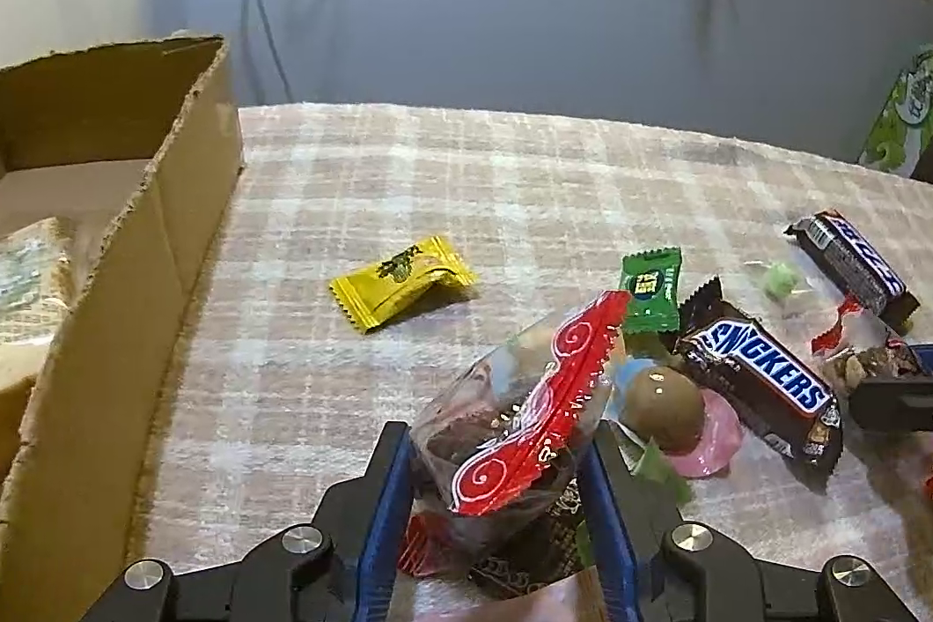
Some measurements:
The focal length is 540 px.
Question: In photo terms, if a rope tied to the green sweet at <650, 285> is pulled rightwards, does the green sweet at <650, 285> move toward the centre or away from the centre?
Answer: away from the centre

Question: A cursor meant for the yellow sweet at <407, 280> was placed on the green sweet at <650, 285> by mistake. Which direction, as seen in this photo, corrects it: left or right?
Answer: left

Question: If this photo were cut into a left photo and a right photo, which one, right or left, would the cardboard box at <94, 311> mostly fit into?
Answer: left

